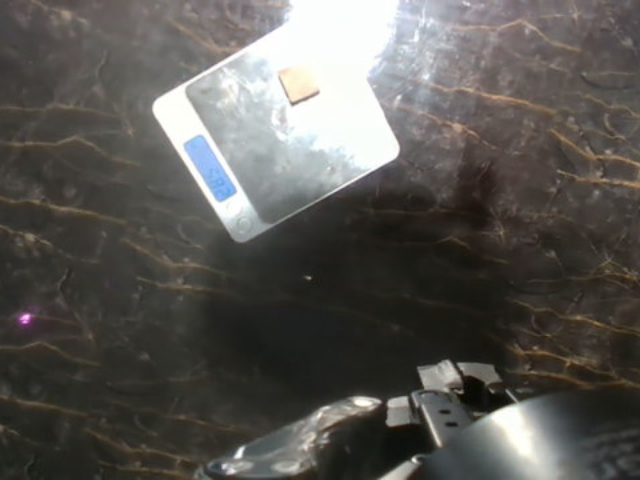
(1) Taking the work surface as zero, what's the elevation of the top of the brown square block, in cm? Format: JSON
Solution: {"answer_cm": 2.3}
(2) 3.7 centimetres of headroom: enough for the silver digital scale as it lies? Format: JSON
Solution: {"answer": true}
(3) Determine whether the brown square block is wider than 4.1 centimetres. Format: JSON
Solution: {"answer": false}
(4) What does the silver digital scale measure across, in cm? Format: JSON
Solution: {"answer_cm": 12.9}
